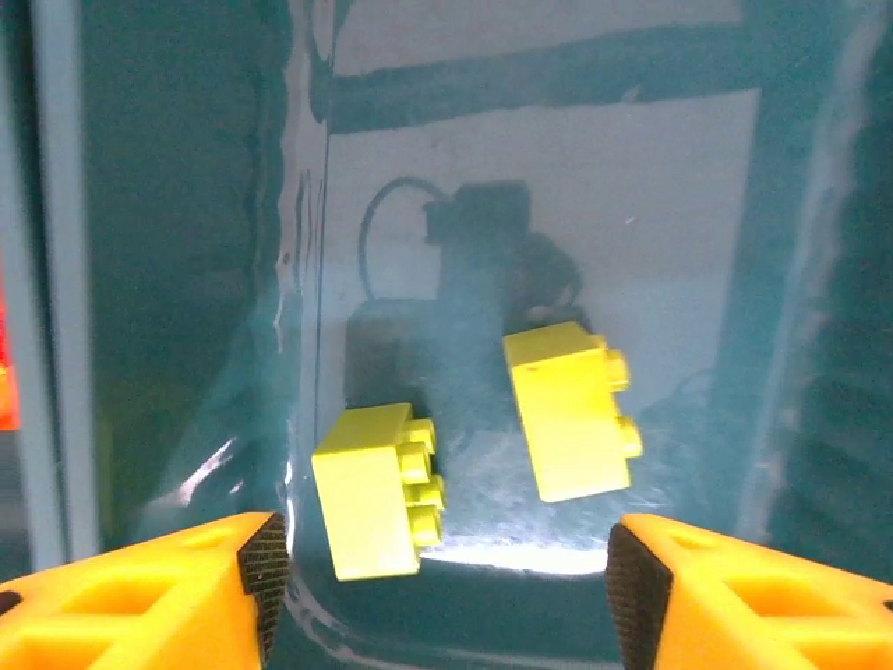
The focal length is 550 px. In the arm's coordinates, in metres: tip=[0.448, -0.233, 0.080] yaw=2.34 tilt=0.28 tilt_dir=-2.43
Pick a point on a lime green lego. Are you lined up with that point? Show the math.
Lime green lego: pixel (380, 489)
Where the gripper would land: (445, 432)
Offset right in the picture: about -0.015 m
Offset up in the picture: about -0.002 m
Picture right, in the arm's axes = (cos(yaw), sin(yaw)) = (cos(2.34), sin(2.34)) = (-0.696, 0.718)
Picture up, in the arm's axes = (-sin(yaw), cos(yaw)) = (-0.718, -0.696)
Move = offset right * picture right + offset up * picture up = -0.015 * (-0.696, 0.718) + (-0.002) * (-0.718, -0.696) = (0.012, -0.009) m
New position = tip + move = (0.448, -0.233) + (0.012, -0.009) = (0.460, -0.242) m
Length of the move = sqrt(0.012^2 + (-0.009)^2) = 0.015 m
Lined up (within 0.02 m)? 0.015 < 0.02, so yes
